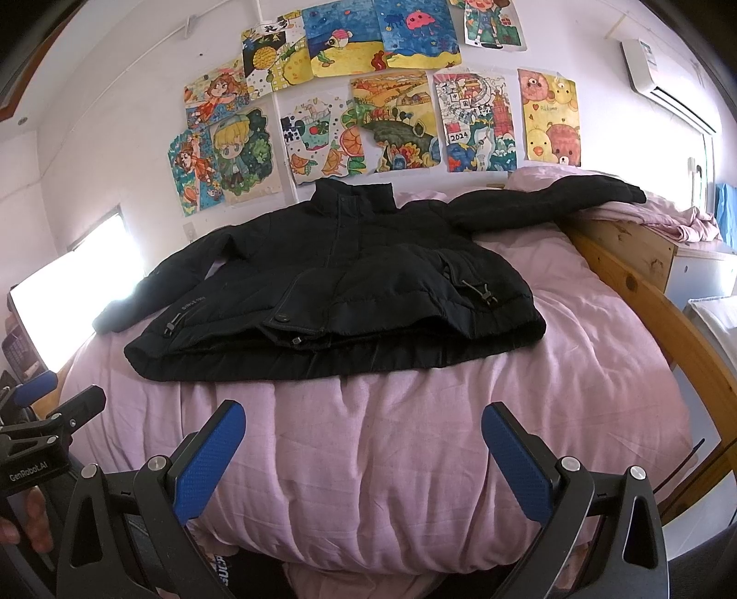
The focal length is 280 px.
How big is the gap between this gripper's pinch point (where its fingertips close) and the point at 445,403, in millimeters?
122

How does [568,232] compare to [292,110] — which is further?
[292,110]

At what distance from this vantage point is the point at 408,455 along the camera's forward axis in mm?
205

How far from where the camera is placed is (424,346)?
25.8 cm

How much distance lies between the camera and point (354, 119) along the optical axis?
0.782m

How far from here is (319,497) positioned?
197 mm

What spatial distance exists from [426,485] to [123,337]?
49.4 centimetres

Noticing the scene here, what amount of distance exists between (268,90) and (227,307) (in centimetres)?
90.4

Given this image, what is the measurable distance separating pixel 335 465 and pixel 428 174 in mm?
938

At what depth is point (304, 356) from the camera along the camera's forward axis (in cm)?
26.5

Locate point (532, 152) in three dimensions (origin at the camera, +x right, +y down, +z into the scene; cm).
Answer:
(60.2, -59.9, 75.6)

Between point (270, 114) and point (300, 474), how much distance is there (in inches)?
41.97

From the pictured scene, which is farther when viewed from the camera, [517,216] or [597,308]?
[517,216]

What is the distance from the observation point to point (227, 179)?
3.029ft

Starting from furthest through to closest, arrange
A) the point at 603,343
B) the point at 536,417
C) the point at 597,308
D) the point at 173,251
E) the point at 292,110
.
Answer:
the point at 173,251 > the point at 292,110 > the point at 597,308 > the point at 603,343 > the point at 536,417

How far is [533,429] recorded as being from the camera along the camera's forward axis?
18.4cm

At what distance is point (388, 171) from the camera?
2.895 feet

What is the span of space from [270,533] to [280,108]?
1110 mm

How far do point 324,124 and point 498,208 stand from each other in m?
0.666

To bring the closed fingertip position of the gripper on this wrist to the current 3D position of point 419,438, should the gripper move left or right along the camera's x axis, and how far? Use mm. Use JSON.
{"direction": "right", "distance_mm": 43}

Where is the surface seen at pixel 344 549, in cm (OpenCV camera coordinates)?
(-1.6, 18.3, 17.1)

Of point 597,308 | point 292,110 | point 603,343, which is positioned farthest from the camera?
point 292,110

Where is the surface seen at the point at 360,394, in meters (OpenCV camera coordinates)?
(-0.004, 0.067, 0.250)

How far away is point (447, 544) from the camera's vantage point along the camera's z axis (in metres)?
0.159

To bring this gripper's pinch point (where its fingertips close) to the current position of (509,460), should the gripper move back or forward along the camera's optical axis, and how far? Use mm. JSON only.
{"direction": "back", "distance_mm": 45}

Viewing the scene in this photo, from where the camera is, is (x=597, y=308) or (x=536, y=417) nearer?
(x=536, y=417)

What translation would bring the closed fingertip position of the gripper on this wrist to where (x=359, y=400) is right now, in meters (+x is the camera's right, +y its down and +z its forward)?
(-0.006, 0.035, 0.116)
